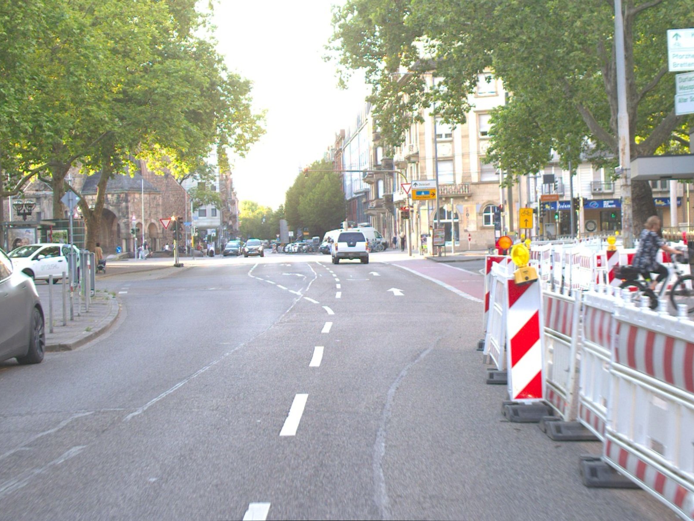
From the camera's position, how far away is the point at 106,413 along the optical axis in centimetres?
1338

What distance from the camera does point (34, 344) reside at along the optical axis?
59.2 feet

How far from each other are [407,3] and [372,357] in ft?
97.3

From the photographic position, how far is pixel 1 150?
227ft

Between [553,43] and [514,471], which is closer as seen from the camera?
[514,471]

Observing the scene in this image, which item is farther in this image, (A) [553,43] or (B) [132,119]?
(B) [132,119]

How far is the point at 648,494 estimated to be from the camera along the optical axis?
831cm

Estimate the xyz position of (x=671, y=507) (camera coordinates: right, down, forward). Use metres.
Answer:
(1.71, 1.29, 7.88)

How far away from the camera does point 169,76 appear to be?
223 ft

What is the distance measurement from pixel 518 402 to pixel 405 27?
34645mm

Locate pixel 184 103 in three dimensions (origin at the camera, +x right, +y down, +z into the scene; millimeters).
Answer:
(-8555, -8242, 78222)

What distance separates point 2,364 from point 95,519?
8.56m

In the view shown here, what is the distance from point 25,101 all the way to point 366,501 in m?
50.3

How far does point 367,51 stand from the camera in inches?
2050

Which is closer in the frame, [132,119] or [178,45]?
[132,119]

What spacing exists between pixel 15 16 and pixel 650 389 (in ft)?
189

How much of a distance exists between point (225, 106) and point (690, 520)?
73358mm

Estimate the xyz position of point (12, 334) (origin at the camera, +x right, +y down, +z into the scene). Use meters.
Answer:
(-3.82, 0.84, 16.93)

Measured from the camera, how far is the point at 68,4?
6169cm

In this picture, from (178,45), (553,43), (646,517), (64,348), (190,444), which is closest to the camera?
(646,517)

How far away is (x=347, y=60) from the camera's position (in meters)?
54.0

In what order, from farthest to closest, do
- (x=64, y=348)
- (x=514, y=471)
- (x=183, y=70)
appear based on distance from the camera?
(x=183, y=70)
(x=64, y=348)
(x=514, y=471)

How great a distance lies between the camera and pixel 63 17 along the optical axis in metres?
59.4
